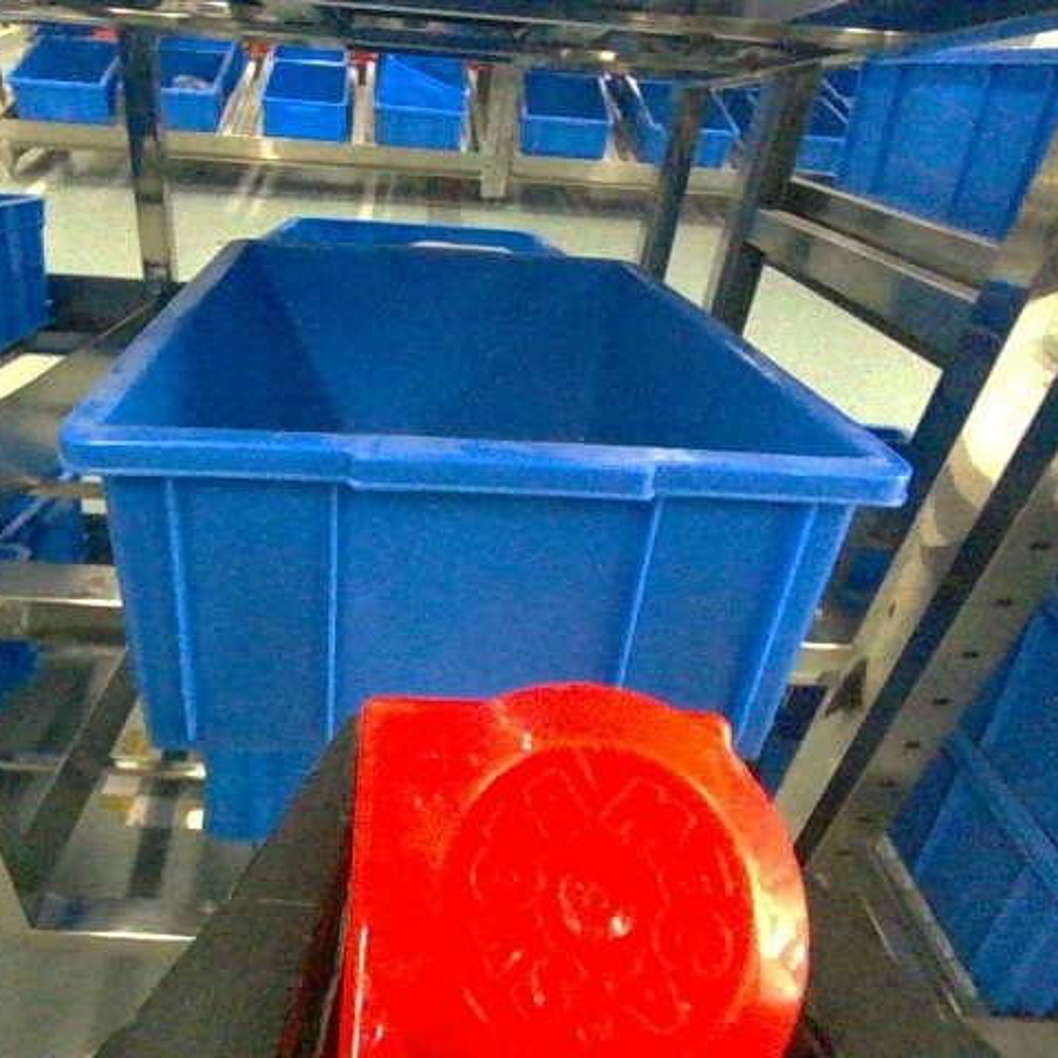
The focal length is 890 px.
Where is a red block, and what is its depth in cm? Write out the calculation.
Location: (576, 882)
Endpoints: (353, 871), (799, 871)
Size in the image = 799 - 353 = 446 px
Actual size ≈ 3.4 cm
Depth = focal length · actual size / size in the image = 890 · 3.4 / 446 = 6.8 cm
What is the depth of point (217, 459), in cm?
34.2
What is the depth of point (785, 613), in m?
0.40
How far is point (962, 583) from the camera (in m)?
0.63
